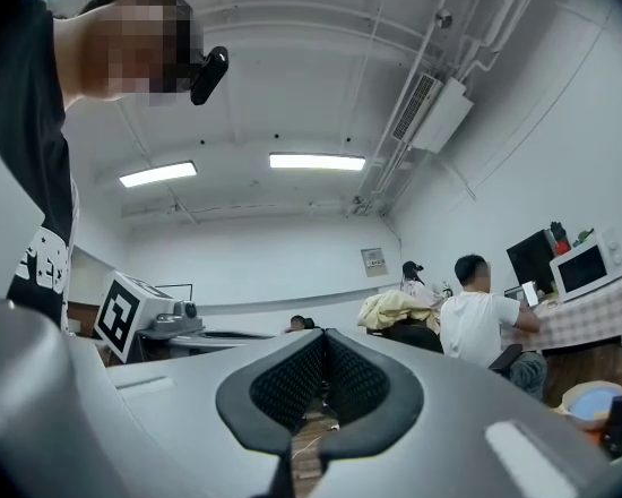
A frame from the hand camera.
Looking at the spot at 346,110 and the spot at 249,234, what sits nearer the lens is the spot at 346,110.
The camera sees the spot at 200,306 at a depth of 9 feet.
The Euclidean distance from the spot at 390,220 to the spot at 434,199 measures 4 feet.
The image puts the spot at 460,131 at a depth of 5 feet.
